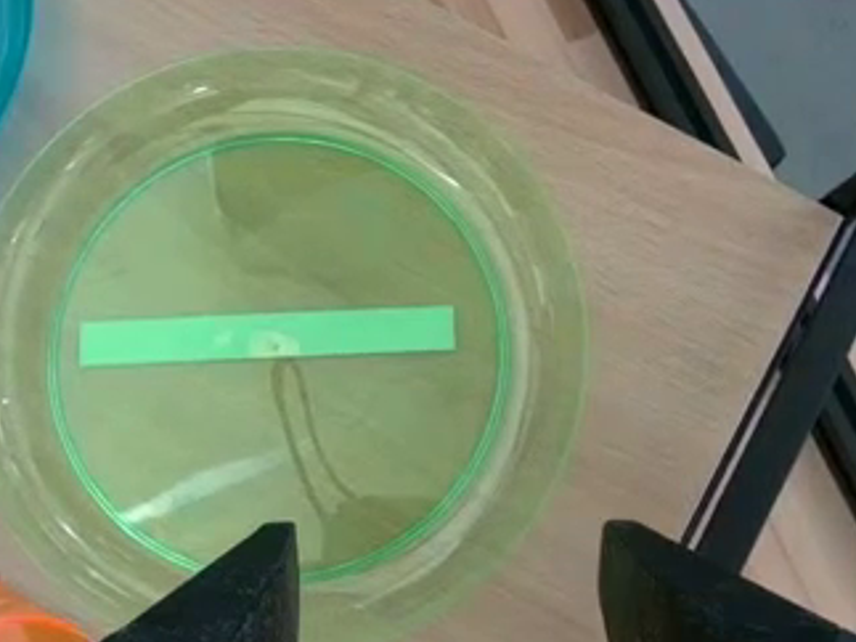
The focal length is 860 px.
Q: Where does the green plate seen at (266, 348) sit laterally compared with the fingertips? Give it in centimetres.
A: 4.1 cm to the left
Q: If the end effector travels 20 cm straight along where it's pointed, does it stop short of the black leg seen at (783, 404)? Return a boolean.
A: false
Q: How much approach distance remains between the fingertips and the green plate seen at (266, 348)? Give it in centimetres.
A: 12.9 cm
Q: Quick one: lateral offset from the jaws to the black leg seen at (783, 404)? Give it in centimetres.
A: 8.9 cm to the right
